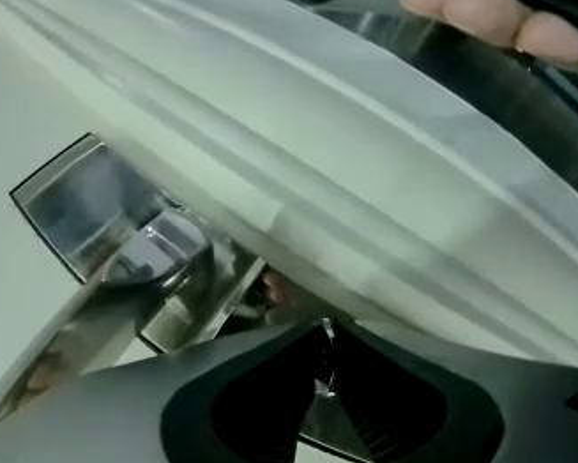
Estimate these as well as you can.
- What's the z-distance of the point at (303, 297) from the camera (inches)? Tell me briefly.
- 5.4 in.
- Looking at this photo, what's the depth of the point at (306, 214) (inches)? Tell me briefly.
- 5.4 in, roughly.
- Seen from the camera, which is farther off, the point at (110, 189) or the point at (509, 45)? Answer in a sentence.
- The point at (110, 189), it's more distant.
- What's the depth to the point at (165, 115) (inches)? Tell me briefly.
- About 5.6 in.
